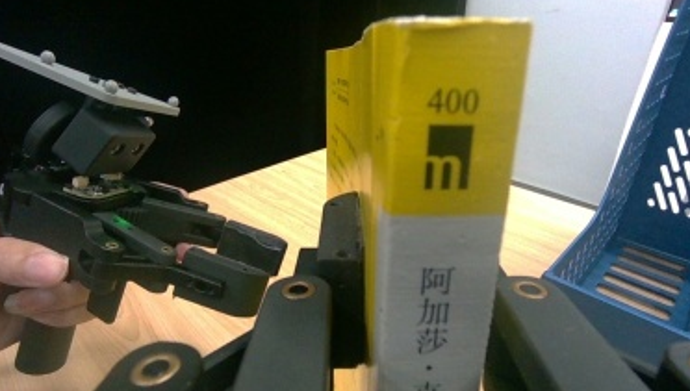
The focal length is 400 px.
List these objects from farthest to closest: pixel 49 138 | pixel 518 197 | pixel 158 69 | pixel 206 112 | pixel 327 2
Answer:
pixel 327 2 > pixel 206 112 > pixel 158 69 > pixel 518 197 > pixel 49 138

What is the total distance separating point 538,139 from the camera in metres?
1.814

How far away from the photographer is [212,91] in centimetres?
132.5

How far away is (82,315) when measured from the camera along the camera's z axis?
0.716ft

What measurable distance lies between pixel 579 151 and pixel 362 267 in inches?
75.94

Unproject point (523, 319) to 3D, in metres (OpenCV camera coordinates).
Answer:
(0.028, 0.020, 0.063)

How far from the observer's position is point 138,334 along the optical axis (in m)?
0.328

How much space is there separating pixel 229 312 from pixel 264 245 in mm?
60

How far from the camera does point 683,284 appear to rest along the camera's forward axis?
37.3 cm

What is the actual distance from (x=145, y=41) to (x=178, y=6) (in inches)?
5.60

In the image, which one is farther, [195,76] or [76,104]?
[195,76]

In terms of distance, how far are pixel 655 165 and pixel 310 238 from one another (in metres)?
0.368

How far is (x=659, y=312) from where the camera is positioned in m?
0.343

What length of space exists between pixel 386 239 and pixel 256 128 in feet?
4.988

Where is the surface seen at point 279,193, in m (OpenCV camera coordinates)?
(-0.092, -0.002, 0.569)

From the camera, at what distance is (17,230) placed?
0.181 metres

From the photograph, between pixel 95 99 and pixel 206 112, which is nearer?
pixel 95 99

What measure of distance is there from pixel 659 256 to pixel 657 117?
0.478 ft

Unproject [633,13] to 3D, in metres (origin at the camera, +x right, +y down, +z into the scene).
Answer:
(1.060, -0.668, 1.452)

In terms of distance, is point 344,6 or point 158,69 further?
point 344,6

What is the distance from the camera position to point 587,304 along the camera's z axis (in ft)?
0.781

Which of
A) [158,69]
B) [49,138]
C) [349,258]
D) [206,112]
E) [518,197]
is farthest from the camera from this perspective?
[206,112]

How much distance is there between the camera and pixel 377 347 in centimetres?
6.1
